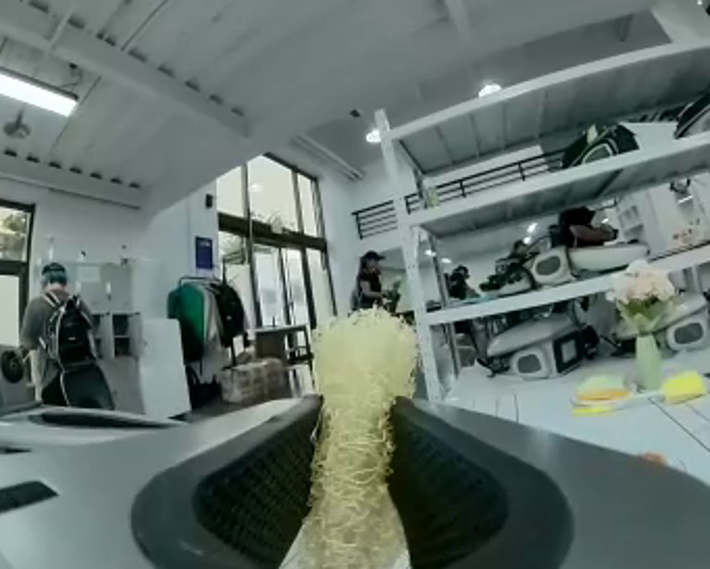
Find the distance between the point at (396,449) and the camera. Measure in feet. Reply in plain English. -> It's about 0.3 feet away.
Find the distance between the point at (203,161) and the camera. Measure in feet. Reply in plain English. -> It's about 9.1 feet away.
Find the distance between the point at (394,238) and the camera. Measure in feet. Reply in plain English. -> It's about 22.6 feet away.
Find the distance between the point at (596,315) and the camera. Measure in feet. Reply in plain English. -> It's about 4.5 feet away.
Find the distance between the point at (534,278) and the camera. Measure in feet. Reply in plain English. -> It's about 4.1 feet away.
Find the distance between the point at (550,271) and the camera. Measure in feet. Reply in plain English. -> It's about 4.1 feet away.
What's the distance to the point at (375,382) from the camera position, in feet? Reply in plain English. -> Close to 0.3 feet.
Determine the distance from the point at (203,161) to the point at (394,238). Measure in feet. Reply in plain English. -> Straight line: 15.6 feet.
